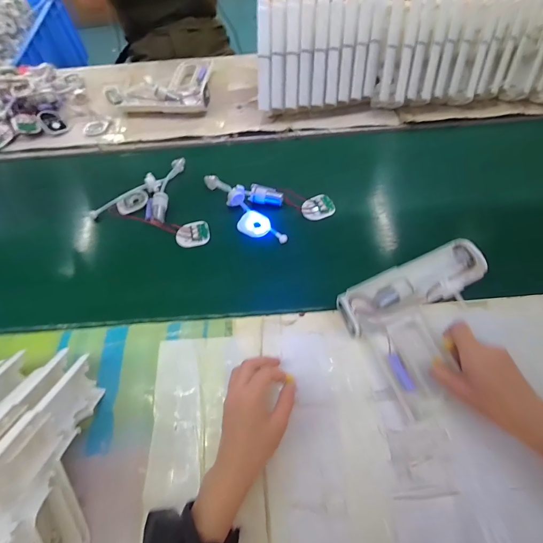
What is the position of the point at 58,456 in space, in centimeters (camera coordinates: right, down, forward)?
(-22.9, 19.9, 33.7)

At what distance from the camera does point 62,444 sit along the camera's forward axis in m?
0.34

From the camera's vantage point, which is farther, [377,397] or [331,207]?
[331,207]

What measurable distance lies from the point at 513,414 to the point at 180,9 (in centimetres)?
126.0

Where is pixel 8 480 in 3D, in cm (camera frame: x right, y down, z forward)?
(-25.1, 19.9, 29.8)

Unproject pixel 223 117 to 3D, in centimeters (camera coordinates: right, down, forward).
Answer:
(-11.5, -36.6, 74.3)

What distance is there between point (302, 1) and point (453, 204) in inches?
62.14

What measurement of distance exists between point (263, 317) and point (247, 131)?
1.405ft

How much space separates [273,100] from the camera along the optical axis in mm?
677

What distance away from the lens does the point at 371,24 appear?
2.171 feet

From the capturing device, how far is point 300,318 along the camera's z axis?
1.550 ft

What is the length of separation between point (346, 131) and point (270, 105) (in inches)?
6.85

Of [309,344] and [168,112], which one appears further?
[168,112]

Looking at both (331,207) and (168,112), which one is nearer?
(331,207)

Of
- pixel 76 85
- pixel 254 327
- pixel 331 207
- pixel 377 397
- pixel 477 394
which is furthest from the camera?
pixel 76 85

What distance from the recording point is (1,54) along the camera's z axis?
3.201 feet

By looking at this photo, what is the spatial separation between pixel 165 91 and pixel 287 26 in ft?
1.00

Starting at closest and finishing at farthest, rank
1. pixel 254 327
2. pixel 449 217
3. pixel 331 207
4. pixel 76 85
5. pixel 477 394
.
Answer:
pixel 477 394 < pixel 254 327 < pixel 331 207 < pixel 76 85 < pixel 449 217

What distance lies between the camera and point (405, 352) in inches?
16.27

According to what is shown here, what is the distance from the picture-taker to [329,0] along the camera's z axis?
0.64 metres

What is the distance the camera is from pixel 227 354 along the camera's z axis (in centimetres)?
45.1

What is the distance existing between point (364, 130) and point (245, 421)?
0.63m

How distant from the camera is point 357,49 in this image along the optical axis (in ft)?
2.21
